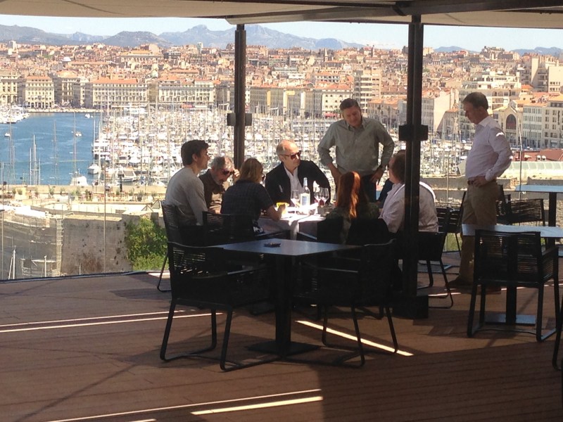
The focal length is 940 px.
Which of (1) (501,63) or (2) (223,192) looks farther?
(1) (501,63)

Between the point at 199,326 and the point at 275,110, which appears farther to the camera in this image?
the point at 275,110

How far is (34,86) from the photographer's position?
44.0 ft

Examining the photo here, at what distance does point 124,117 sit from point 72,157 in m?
2.38

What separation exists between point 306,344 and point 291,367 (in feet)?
1.73

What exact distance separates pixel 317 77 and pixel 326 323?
745cm

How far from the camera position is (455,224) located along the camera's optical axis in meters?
8.45

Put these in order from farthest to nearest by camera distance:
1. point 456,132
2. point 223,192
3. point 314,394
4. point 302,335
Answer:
1. point 456,132
2. point 223,192
3. point 302,335
4. point 314,394

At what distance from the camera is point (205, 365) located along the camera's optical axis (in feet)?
19.3

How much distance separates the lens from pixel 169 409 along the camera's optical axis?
16.3 feet

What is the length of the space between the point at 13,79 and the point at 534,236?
31.0 feet

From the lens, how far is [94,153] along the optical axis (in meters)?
16.8

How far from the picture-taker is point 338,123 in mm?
9305

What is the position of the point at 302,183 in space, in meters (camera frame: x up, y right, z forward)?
(0.27, 0.20, 8.93)

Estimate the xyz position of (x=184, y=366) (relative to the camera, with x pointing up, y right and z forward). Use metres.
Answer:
(-0.98, -0.61, 5.86)

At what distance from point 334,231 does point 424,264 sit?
265 centimetres

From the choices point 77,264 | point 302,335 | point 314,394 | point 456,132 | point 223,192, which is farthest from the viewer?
point 77,264

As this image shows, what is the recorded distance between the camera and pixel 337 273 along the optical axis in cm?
595

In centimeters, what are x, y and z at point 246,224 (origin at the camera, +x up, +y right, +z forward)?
(-10, -27, 733)

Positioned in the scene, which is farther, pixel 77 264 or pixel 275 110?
pixel 77 264

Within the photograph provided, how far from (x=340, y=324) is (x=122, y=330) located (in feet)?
5.37

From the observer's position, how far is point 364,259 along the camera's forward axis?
5.86m

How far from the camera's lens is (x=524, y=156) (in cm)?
1293
